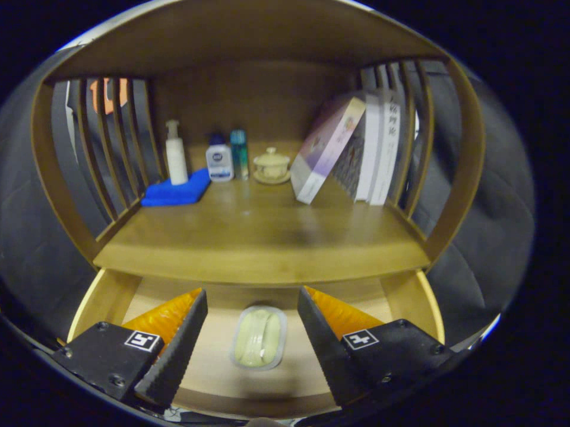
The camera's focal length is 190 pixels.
Which is farther away in this picture, the spot at x=221, y=100 or the spot at x=227, y=281? The spot at x=221, y=100
Which is farther away in this picture, the spot at x=192, y=258 or the spot at x=352, y=242? The spot at x=352, y=242
Which is farther away in this picture, the spot at x=123, y=146 or the spot at x=157, y=324? The spot at x=123, y=146
The spot at x=123, y=146 and the spot at x=192, y=258: distance? Give it in centimeters. Around 29.9 centimeters
Distance of the spot at x=190, y=226 from the lens? Give it in centimeters. Around 28.5 centimeters
How far would I have to move to get from the spot at x=227, y=281 to the spot at x=190, y=226 in a straight line? Give it in centimeters. Around 14.2 centimeters
